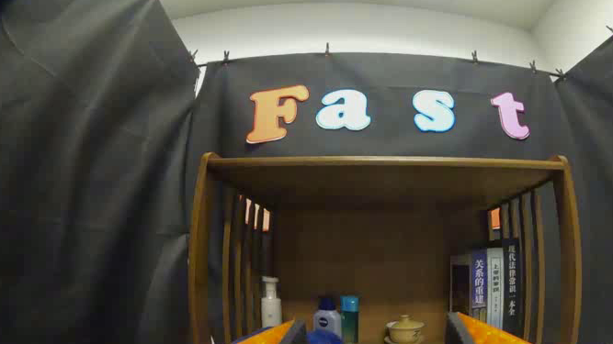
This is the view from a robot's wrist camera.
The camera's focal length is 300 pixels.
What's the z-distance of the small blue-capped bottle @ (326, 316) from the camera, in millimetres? 590 mm
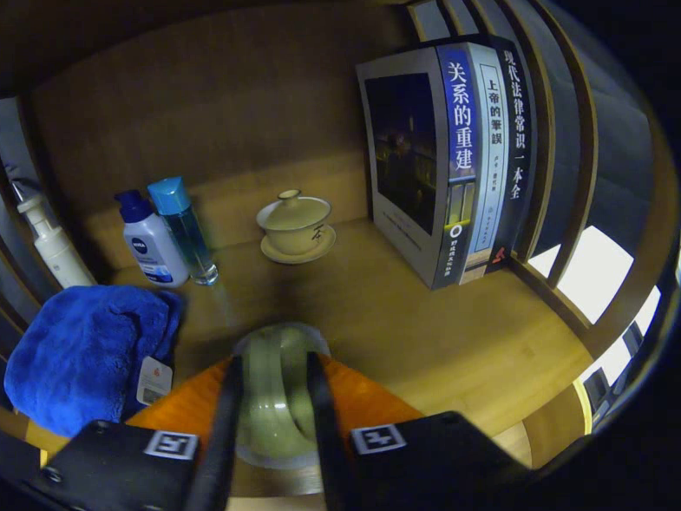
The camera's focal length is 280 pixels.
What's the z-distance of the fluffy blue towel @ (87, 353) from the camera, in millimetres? 128 mm
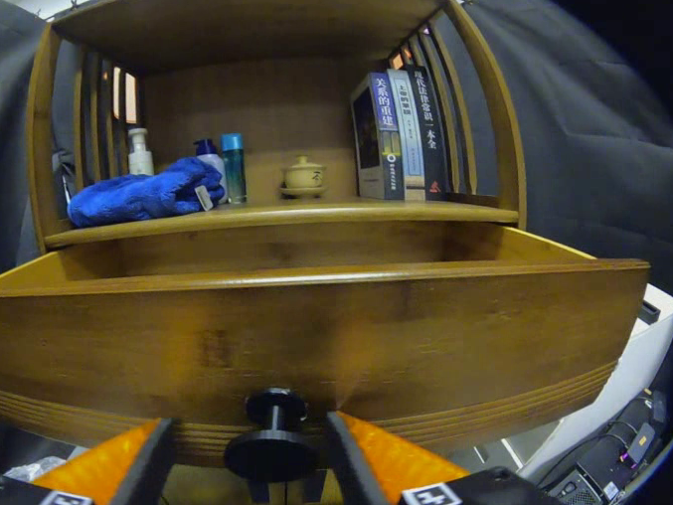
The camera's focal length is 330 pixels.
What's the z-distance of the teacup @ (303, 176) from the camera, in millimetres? 572 mm
